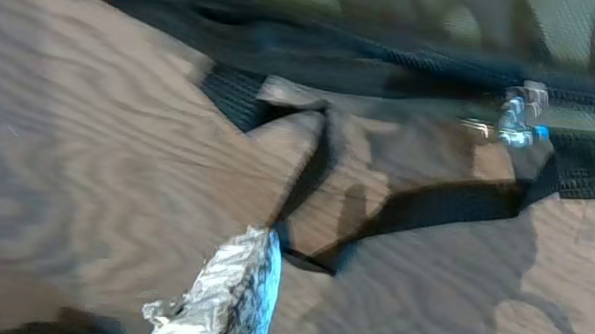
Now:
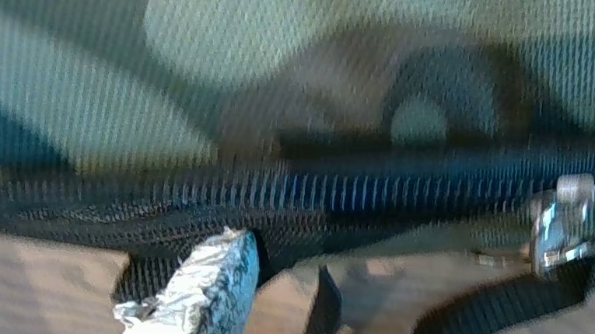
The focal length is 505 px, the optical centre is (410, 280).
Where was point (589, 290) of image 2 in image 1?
[522, 210]
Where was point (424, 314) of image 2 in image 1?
[395, 195]
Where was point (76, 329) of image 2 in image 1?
[80, 129]
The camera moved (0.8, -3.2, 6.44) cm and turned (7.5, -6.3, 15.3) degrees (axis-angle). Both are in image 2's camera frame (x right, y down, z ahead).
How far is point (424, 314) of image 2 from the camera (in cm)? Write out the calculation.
Same point in image 1: (395, 195)
Lens distortion: small
Corrected for the turn = (395, 195) rotated by (-7.5, 6.3, -15.3) degrees = (437, 261)
Parallax in y = 261 − 314 = -53 px
Pixels from centre = 261 − 280 = -19 px
Depth = (focal length × move down − pixels from centre × move ahead) ÷ parallax = (505 × (-3.2) − (-19) × 6.44) ÷ (-53) = (-1616 − (-122.36)) ÷ (-53) = -1493.64 ÷ (-53) = 28.2 cm
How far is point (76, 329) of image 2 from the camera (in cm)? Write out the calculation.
Same point in image 1: (80, 129)
Lens distortion: small
Corrected for the turn = (80, 129) rotated by (-7.5, 6.3, -15.3) degrees = (142, 282)
Parallax in x = 142 − 76 = 66 px
Pixels from centre = 142 − 410 = -268 px
Depth = (focal length × move right − pixels from centre × move ahead) ÷ parallax = (505 × 0.8 − (-268) × 6.44) ÷ 66 = (404 − (-1725.92)) ÷ 66 = 2129.92 ÷ 66 = 32.3 cm
